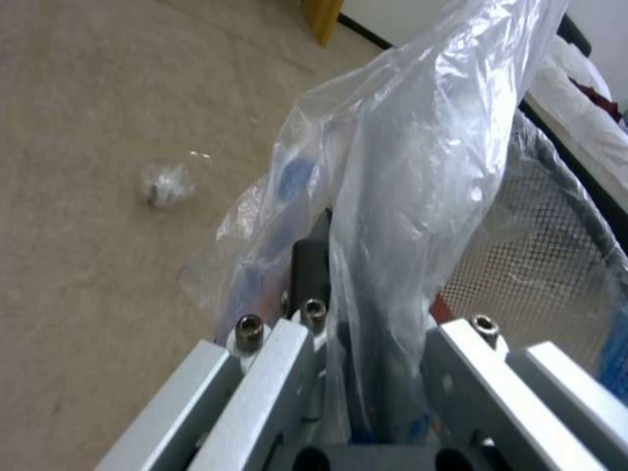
What's the distance to the spot at 591,171 from the camera position (centimeters)?
Answer:
About 193.0 centimeters.
What's the distance to the spot at 583,29 from the camera position (centimeters)?
Answer:
About 280.5 centimeters.
What's the distance to the spot at 184,30 from the camera position (centimeters)?
Answer:
About 109.2 centimeters.
